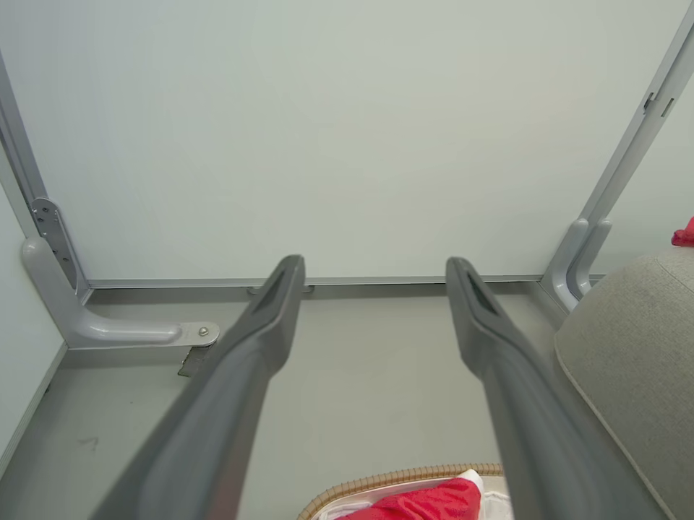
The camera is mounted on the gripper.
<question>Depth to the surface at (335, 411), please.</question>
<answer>0.591 m</answer>
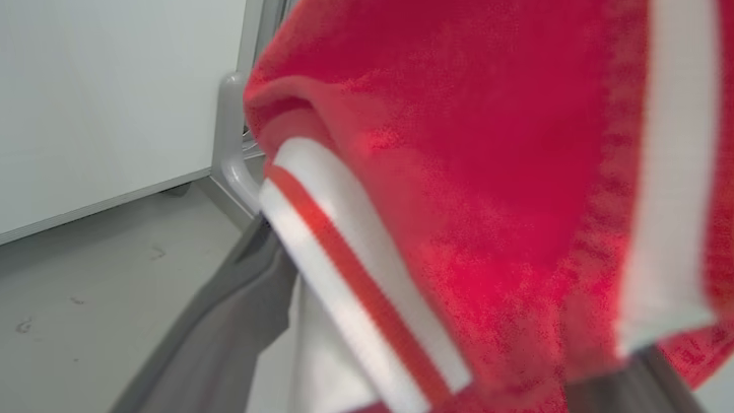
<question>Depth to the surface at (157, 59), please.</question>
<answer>0.607 m</answer>
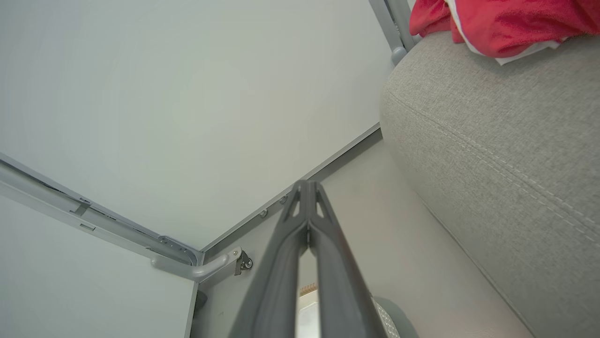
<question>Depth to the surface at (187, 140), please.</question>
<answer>0.656 m</answer>
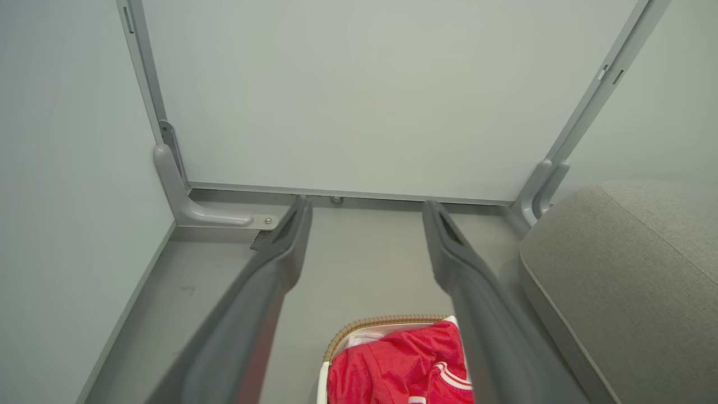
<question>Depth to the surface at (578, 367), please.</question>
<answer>0.480 m</answer>
